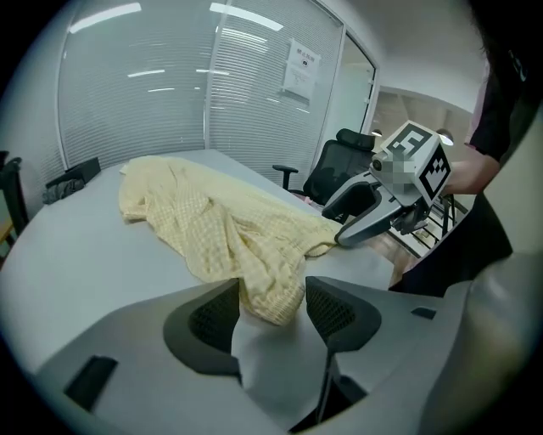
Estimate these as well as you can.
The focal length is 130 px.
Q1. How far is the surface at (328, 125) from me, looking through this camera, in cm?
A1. 114.9 centimetres

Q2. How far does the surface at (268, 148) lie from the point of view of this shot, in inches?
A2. 39.1 inches

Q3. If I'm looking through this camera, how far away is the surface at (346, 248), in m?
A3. 0.197 metres

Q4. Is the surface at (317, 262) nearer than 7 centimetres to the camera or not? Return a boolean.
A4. False

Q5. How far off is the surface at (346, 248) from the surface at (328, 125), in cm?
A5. 150.3 centimetres

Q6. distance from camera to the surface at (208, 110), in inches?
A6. 24.1 inches

